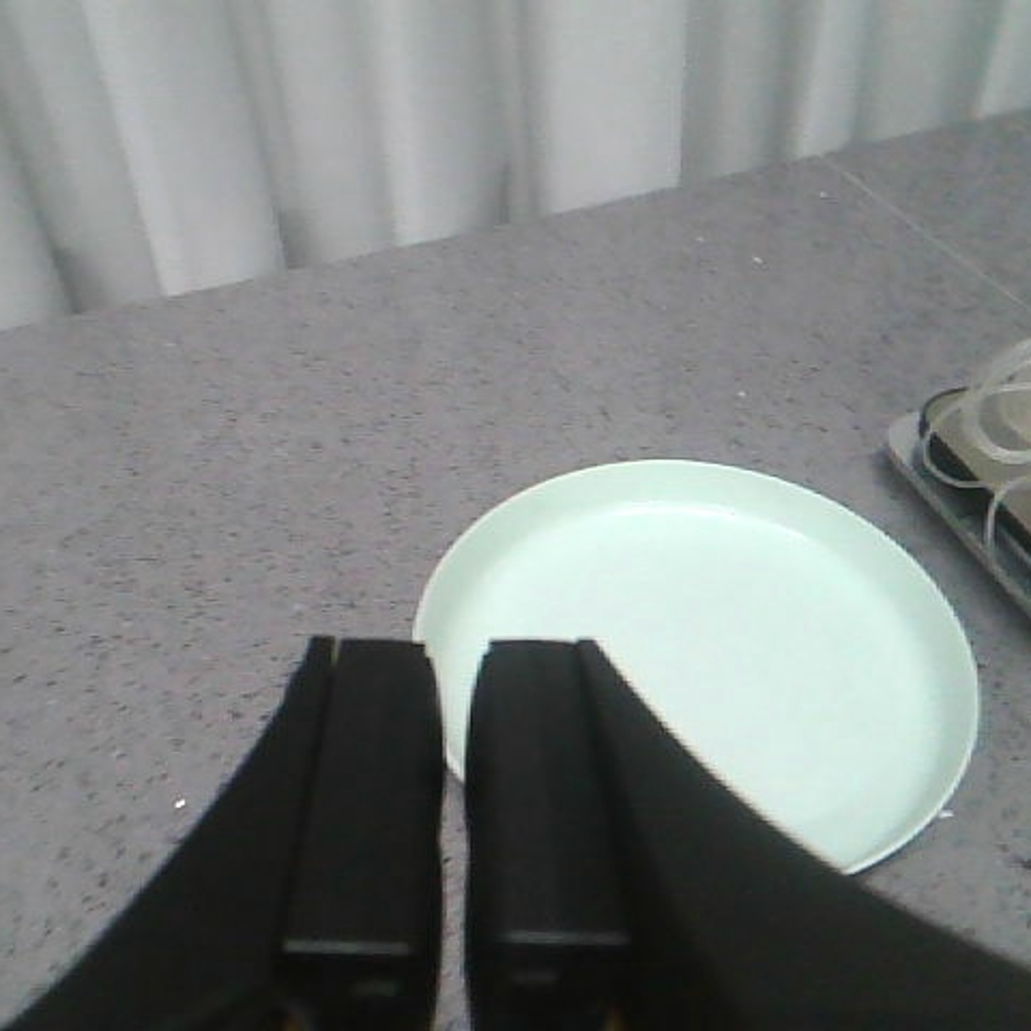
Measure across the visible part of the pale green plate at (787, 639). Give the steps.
True size ≈ 18.3 cm
Opposite edges: (430, 579), (977, 715)
Size in the image = √((977 − 430)² + (715 − 579)²) = 564 px
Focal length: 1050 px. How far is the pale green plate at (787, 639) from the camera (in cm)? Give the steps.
Depth = focal length × true size ÷ size in the image = 1050 × 18.3 ÷ 564 = 34.1 cm
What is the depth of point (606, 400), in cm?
49.4
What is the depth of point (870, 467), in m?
0.444
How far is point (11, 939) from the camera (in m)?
0.316
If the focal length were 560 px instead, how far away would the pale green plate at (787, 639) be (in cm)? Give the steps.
Depth = focal length × true size ÷ size in the image = 560 × 18.3 ÷ 564 = 18.2 cm
